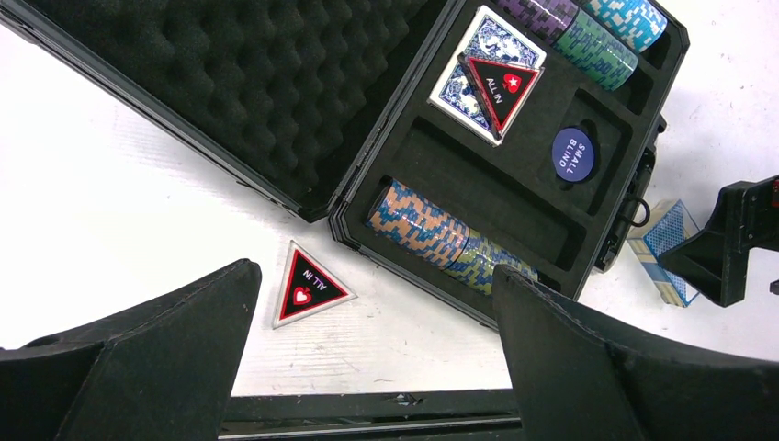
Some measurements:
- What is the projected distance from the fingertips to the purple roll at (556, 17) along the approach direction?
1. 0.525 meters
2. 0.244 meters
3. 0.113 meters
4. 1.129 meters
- 2
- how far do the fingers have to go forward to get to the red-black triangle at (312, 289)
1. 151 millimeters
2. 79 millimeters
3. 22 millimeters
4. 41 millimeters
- 2
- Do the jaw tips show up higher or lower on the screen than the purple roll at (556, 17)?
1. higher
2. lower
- 2
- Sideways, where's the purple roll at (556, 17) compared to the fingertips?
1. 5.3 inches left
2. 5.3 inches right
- 2
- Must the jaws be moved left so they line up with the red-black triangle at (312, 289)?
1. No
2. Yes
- 2
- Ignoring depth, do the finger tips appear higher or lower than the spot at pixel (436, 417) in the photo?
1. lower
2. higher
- 2
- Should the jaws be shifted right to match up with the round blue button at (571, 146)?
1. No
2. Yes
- 2
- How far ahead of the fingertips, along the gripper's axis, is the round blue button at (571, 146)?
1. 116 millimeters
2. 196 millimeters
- 2
